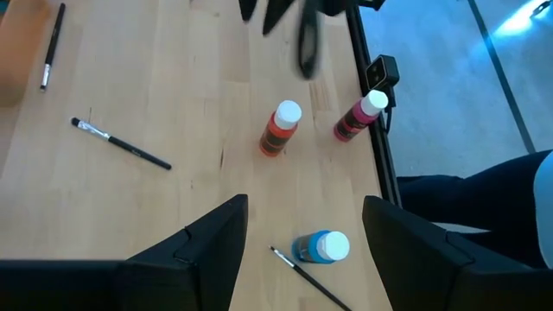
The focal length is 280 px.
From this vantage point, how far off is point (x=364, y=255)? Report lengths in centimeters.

37.6 cm

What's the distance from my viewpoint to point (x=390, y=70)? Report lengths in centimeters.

42.7 cm

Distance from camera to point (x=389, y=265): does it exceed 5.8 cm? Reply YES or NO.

YES

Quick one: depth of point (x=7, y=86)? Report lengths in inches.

13.2 in

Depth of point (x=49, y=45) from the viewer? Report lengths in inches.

14.3 in

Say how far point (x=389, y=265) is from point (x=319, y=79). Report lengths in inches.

16.1 in

